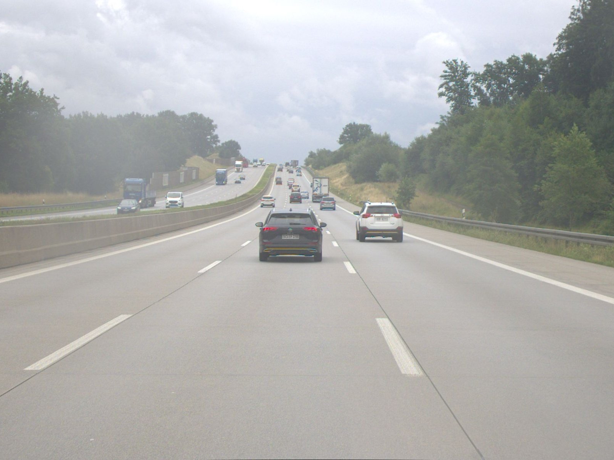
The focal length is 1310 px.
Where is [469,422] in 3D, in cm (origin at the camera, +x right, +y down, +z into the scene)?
(116, 137, 943)

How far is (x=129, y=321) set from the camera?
17241mm

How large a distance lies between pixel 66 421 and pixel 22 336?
6.23 metres

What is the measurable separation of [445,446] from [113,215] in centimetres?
4193

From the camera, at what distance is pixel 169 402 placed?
33.8 ft

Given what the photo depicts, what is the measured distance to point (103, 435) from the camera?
8919 mm

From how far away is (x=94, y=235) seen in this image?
4340cm

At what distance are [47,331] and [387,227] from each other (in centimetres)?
3721

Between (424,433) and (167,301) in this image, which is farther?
(167,301)

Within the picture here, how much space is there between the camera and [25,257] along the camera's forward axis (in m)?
32.9

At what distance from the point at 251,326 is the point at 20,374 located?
5.20m

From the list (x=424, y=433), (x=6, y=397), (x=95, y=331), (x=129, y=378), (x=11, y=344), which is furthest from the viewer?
(x=95, y=331)

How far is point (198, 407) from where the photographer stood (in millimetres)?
9932

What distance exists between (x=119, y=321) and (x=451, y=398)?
7.46 meters

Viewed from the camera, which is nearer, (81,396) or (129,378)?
(81,396)

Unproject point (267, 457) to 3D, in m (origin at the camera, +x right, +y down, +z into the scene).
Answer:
(-0.24, 1.39, 8.08)

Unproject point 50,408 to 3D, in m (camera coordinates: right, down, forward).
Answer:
(-1.93, 1.34, 9.90)

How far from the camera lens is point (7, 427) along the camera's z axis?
9.07 m

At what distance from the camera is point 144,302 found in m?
20.7

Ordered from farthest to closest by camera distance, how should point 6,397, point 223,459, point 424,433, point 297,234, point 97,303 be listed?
1. point 297,234
2. point 97,303
3. point 6,397
4. point 424,433
5. point 223,459

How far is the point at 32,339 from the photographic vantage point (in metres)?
15.0

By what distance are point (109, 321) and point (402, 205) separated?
36109 millimetres
